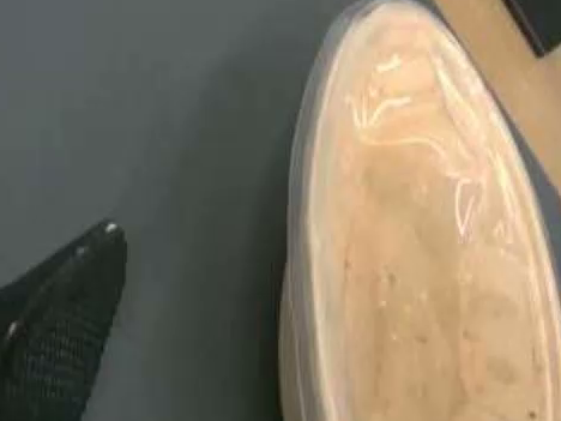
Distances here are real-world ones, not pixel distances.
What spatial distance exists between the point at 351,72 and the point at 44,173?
0.347 ft

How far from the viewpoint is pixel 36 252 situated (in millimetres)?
179

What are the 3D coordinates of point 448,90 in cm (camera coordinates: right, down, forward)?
(7.8, -4.2, 26.5)

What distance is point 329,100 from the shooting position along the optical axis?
0.191 metres

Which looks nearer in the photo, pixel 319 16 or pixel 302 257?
pixel 302 257

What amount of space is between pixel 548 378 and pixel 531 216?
2.41 inches

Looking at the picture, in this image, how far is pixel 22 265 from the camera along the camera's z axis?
174mm

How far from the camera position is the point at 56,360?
0.099 m

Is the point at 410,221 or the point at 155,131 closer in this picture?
the point at 155,131

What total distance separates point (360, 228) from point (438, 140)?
0.054 metres

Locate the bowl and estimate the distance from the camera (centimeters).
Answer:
(429,300), 25.5 centimeters

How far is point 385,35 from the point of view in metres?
0.233

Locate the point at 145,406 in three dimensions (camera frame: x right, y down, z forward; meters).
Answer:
(-0.042, 0.045, 0.187)

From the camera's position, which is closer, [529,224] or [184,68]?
[184,68]

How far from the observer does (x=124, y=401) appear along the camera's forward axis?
18.3cm

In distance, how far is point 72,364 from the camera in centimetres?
10.4

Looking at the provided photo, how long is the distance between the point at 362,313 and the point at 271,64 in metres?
0.103

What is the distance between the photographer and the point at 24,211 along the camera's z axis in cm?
18.0
